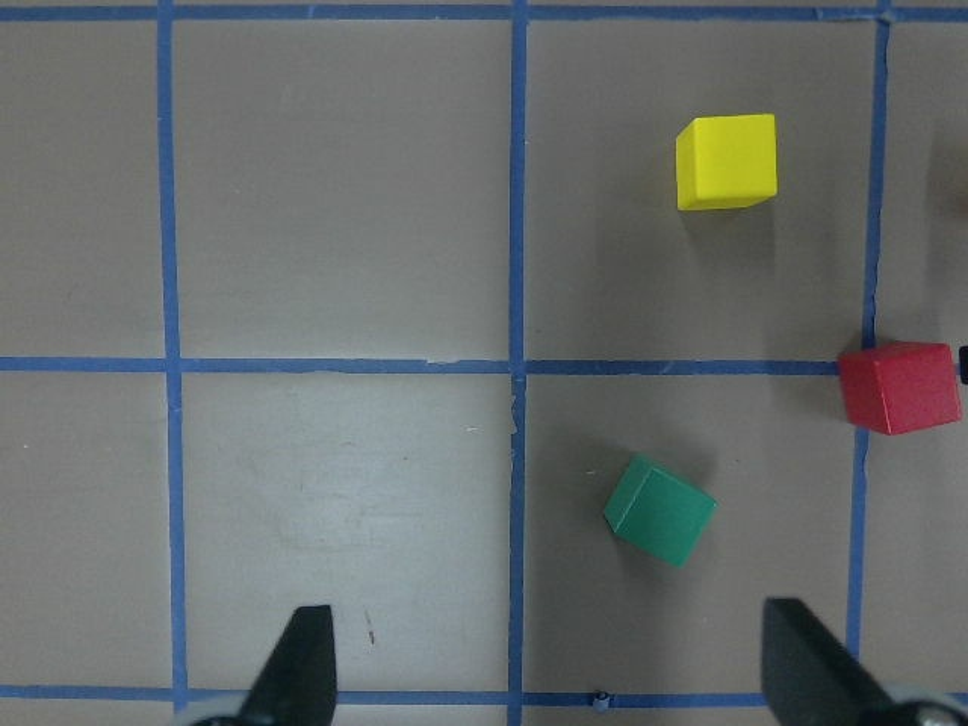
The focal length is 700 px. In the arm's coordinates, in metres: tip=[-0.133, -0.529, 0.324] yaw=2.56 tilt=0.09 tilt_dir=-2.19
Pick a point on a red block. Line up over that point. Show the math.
Red block: at (900, 387)
Spot straight below the gripper: (509, 438)
Gap right in the image ≈ 0.243 m
Gap up in the image ≈ 0.033 m
Image right, in the arm's axes = (cos(yaw), sin(yaw)) = (cos(2.56), sin(2.56)) = (-0.836, 0.549)
Image up, in the arm's axes = (-sin(yaw), cos(yaw)) = (-0.549, -0.836)
Move = gap right × image right + gap up × image up = 0.243 × (-0.836, 0.549) + 0.033 × (-0.549, -0.836) = (-0.221, 0.106) m
New position = tip + move = (-0.133, -0.529) + (-0.221, 0.106) = (-0.354, -0.423) m
Length of the move = √((-0.221)² + 0.106²) = 0.245 m
Lined up before moving (within 0.02 m)? 0.245 ≥ 0.02, so no
